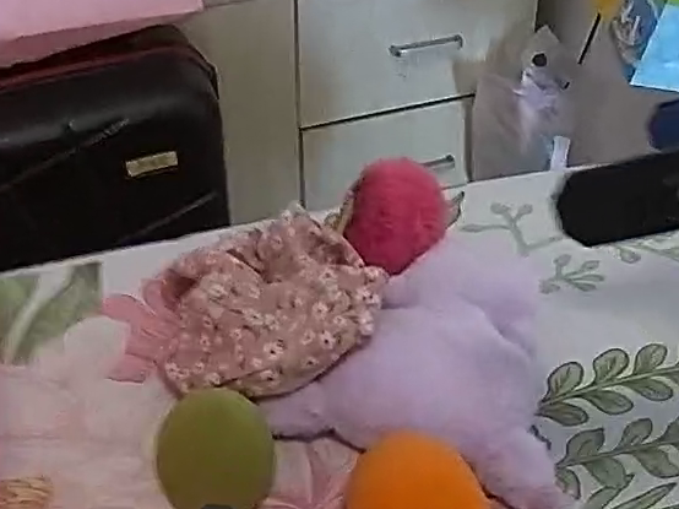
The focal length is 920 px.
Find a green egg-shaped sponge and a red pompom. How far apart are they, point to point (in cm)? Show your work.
Green egg-shaped sponge: pixel (216, 449), depth ≈ 27.9 cm
Red pompom: pixel (392, 214), depth ≈ 35.8 cm
Gap in the image plane ≈ 9.6 cm
Depth gap = 35.8 − 27.9 = 7.9 cm
Total distance = √(gap in the image plane² + depth gap²) = √(9.6² + 7.9²) = 12.4 cm
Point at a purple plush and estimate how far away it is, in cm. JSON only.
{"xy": [435, 350], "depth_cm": 31.5}
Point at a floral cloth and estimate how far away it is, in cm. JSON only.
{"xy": [264, 314], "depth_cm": 31.2}
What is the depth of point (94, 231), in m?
0.819
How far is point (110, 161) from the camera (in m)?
0.788
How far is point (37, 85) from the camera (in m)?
0.778
